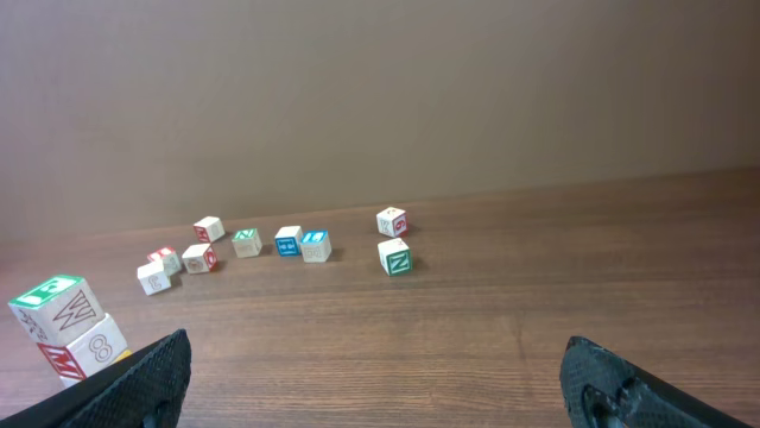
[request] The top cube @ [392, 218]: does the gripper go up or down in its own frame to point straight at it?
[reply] For pointing at the top cube @ [392, 218], the required vertical shift in the gripper's frame is down.
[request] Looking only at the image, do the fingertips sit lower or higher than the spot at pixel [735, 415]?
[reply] In the image, the fingertips appear higher than the spot at pixel [735, 415].
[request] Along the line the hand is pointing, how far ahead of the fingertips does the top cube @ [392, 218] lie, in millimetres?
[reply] In the gripper's forward direction, the gap from the tips to the top cube @ [392, 218] measures 404 mm.
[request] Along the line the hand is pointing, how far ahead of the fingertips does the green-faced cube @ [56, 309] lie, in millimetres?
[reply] In the gripper's forward direction, the gap from the tips to the green-faced cube @ [56, 309] measures 107 mm.
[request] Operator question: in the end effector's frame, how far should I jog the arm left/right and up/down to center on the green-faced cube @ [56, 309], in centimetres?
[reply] To center the green-faced cube @ [56, 309] on the tool axis, the gripper moves 18.9 cm to the left and 7.4 cm down.
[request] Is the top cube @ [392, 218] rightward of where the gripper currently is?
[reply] yes
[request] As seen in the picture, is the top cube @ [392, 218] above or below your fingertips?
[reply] In the picture, the top cube @ [392, 218] is above the fingertips.
